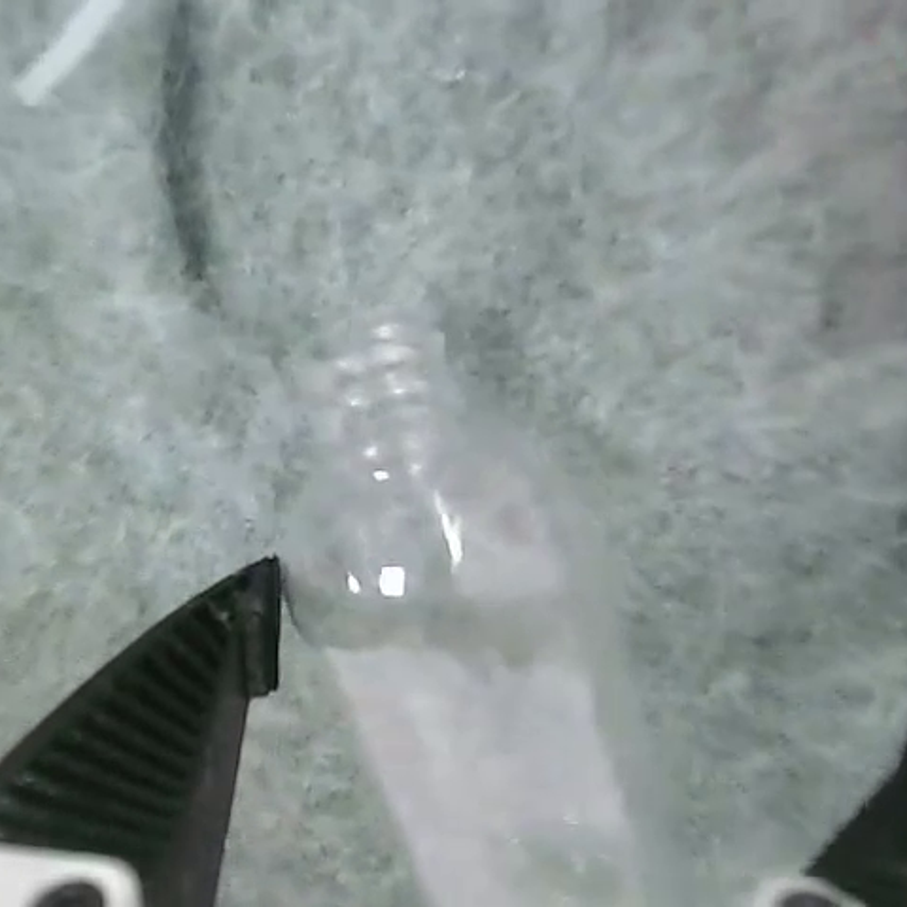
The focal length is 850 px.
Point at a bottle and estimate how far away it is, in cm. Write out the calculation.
Location: (446, 575)
Endpoints: (347, 695), (607, 569)
Size in the image = √((607 - 347)² + (695 - 569)²) = 289 px
Physical size ≈ 5.2 cm
Distance = focal length × physical size / size in the image = 850 × 5.2 / 289 = 15.3 cm
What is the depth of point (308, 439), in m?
0.14
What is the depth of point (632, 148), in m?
0.11
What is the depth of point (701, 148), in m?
0.11
